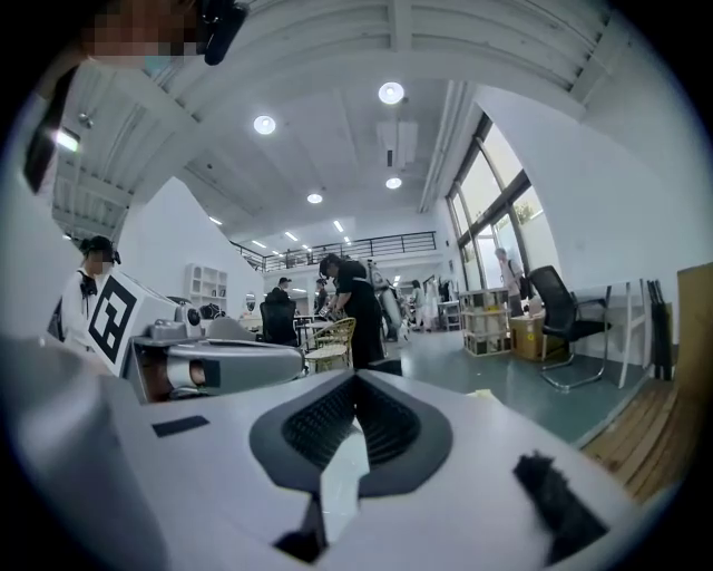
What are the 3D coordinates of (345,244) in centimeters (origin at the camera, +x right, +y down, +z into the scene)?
(-57.9, -169.8, 647.5)

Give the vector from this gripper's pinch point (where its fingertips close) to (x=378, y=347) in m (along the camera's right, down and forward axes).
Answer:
(0.166, 0.485, 1.353)

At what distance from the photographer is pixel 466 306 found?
2.192 meters

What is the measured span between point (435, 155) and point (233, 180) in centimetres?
651.5

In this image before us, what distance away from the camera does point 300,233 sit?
676.0 cm

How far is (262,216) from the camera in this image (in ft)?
21.623

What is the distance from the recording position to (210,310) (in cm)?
265.1

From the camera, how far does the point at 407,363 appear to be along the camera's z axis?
2182 mm

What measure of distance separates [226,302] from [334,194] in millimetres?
5336

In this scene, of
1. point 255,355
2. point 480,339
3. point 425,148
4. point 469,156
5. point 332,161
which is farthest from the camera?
point 332,161

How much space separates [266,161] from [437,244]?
6.485 meters

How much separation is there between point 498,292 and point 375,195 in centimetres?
574.1

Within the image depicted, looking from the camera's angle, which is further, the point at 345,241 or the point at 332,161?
the point at 345,241

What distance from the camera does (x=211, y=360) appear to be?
82 millimetres

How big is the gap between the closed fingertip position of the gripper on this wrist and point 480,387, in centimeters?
170.7

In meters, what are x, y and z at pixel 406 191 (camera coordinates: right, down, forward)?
(1.756, -3.734, 5.842)

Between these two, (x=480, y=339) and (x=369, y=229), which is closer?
(x=480, y=339)

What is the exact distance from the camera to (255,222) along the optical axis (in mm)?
6685

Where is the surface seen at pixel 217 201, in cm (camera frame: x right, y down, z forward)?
(-584.1, -354.2, 517.1)

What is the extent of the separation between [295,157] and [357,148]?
1879mm

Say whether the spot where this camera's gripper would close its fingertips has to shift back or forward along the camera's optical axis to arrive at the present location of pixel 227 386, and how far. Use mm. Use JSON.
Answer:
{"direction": "back", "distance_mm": 23}

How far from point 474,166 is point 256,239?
8.442 meters

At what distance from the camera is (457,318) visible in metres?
3.940

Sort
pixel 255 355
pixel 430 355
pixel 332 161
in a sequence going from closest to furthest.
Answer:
pixel 255 355, pixel 430 355, pixel 332 161

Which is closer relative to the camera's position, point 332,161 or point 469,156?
point 469,156

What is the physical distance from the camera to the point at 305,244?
275.09 inches

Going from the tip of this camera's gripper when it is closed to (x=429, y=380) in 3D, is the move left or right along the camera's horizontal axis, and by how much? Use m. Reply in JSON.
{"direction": "right", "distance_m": 0.712}
